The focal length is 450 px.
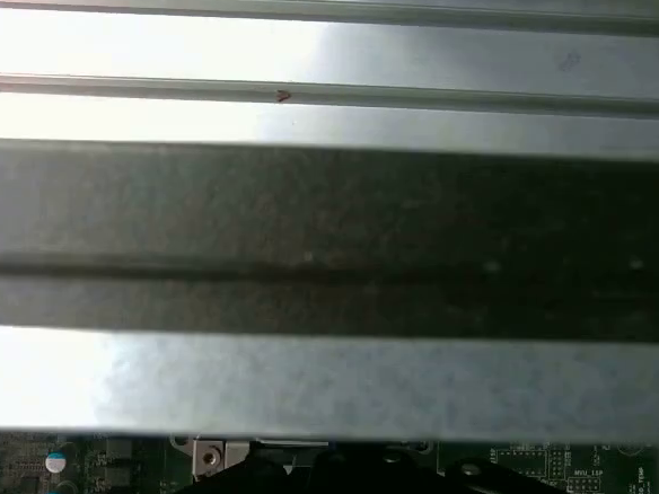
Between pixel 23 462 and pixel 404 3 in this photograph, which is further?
pixel 404 3

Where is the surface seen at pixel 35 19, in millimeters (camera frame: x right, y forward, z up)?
(-137, 208, 106)

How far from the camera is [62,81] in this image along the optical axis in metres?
0.207

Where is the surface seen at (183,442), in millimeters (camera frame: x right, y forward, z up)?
(-57, 172, -77)

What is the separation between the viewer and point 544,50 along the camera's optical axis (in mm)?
213

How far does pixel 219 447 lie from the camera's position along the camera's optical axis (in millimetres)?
168

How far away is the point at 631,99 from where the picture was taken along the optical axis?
0.696 ft

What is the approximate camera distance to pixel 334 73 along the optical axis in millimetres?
210

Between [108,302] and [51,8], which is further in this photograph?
[51,8]

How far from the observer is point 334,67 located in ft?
0.691

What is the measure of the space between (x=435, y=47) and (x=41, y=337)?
20.0 centimetres

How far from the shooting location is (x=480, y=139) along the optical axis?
0.212 meters

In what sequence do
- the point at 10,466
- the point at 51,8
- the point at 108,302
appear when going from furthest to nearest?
1. the point at 51,8
2. the point at 10,466
3. the point at 108,302

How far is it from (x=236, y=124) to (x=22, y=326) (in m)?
0.148

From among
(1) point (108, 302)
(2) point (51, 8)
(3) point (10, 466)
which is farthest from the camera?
(2) point (51, 8)

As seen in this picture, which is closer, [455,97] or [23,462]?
[23,462]

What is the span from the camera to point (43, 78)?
0.676ft

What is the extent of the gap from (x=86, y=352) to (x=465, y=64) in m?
0.199

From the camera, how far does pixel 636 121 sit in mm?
217

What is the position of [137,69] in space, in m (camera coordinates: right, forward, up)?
(-0.090, 0.208, 0.083)

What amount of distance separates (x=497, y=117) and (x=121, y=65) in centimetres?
17.8

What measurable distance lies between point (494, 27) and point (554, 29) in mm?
29

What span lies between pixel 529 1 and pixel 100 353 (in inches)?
9.26
